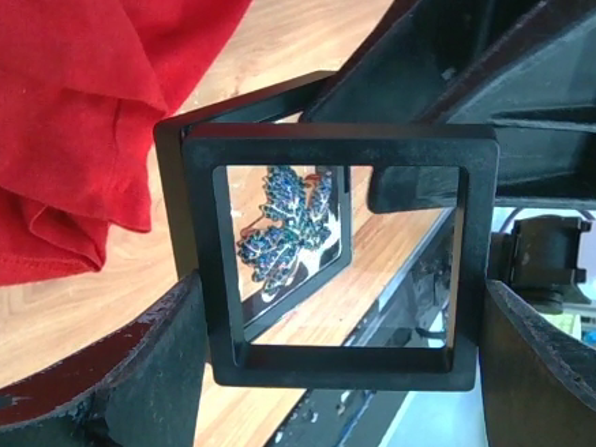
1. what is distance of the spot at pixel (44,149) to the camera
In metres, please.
0.22 metres.
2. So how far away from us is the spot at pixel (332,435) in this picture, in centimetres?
About 44 centimetres from the camera.
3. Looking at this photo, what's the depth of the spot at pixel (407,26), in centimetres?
About 17 centimetres.
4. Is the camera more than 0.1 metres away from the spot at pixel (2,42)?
Yes.
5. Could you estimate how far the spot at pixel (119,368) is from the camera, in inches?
I'd say 3 inches.
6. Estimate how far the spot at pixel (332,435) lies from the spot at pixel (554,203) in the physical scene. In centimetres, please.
Straight line: 33 centimetres.
